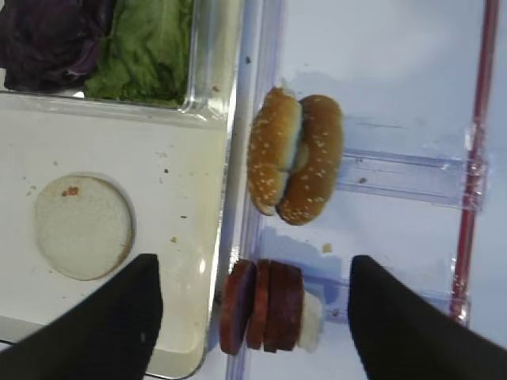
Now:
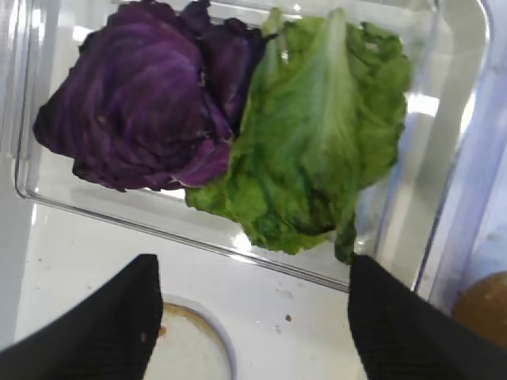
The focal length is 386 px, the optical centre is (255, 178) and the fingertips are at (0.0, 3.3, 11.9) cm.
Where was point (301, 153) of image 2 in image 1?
[146, 40]
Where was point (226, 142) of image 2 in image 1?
[99, 39]
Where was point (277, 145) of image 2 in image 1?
[129, 35]
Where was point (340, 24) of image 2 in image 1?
out of view
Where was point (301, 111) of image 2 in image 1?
[146, 16]
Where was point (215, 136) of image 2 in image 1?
[91, 36]
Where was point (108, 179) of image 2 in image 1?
[27, 79]
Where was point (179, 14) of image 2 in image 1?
out of view
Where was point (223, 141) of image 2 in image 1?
[97, 39]
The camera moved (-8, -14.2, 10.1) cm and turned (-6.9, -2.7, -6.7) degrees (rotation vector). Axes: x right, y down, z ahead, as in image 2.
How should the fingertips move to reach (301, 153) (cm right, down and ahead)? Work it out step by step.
Match in image 1: (146, 40)
Lens distortion: small
With the camera's turn undone = (146, 40) rotated by (6.9, 2.7, 6.7) degrees = (180, -25)
Parallax in y = -25 - 153 = -178 px
Pixels from centre = -25 - 178 = -203 px
Depth = (focal length * move down - pixels from centre * move ahead) / parallax = (386 * (-14.2) - (-203) * 10.1) / (-178) = (-5481.2 - (-2050.3)) / (-178) = -3430.9 / (-178) = 19.3 cm
Right of the camera = (x - centre x) * depth / focal length = (301 - 255) * 19.3 / 386 = 2.3 cm
Down from the camera = (y - centre y) * depth / focal length = (153 - 178) * 19.3 / 386 = -1.2 cm
Offset = (right, down, depth) - fingertips = (2.3, -1.2, 19.3) - (0.0, 3.3, 11.9) = (2.3, -4.5, 7.4) cm
Between the fingers? no
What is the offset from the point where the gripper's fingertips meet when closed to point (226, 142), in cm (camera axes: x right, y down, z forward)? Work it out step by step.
Match in image 1: (99, 39)
Lens distortion: small
With the camera's turn undone = (99, 39) rotated by (6.9, 2.7, 6.7) degrees = (132, -30)
Parallax in y = -30 - 142 = -172 px
Pixels from centre = -30 - 178 = -208 px
Depth = (focal length * move down - pixels from centre * move ahead) / parallax = (386 * (-14.2) - (-208) * 10.1) / (-172) = (-5481.2 - (-2100.8)) / (-172) = -3380.4 / (-172) = 19.7 cm
Right of the camera = (x - centre x) * depth / focal length = (226 - 255) * 19.7 / 386 = -1.5 cm
Down from the camera = (y - centre y) * depth / focal length = (142 - 178) * 19.7 / 386 = -1.8 cm
Offset = (right, down, depth) - fingertips = (-1.5, -1.8, 19.7) - (0.0, 3.3, 11.9) = (-1.5, -5.1, 7.8) cm
Between the fingers? no
